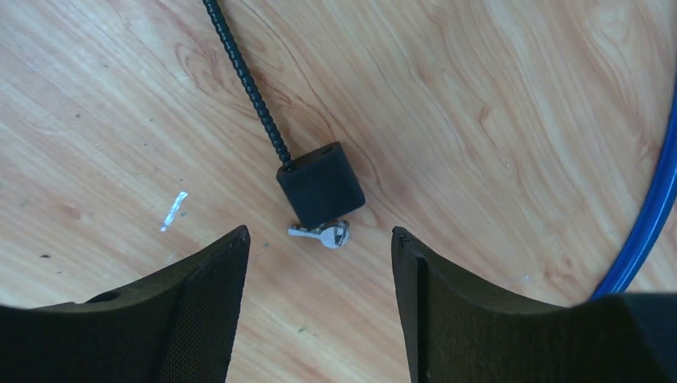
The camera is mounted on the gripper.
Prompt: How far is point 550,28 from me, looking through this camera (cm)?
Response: 16.1 centimeters

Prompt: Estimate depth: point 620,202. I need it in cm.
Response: 20.8 centimeters

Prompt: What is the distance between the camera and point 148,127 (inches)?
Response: 6.2 inches

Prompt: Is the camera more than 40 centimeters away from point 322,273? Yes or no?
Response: no

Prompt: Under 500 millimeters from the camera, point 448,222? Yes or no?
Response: yes

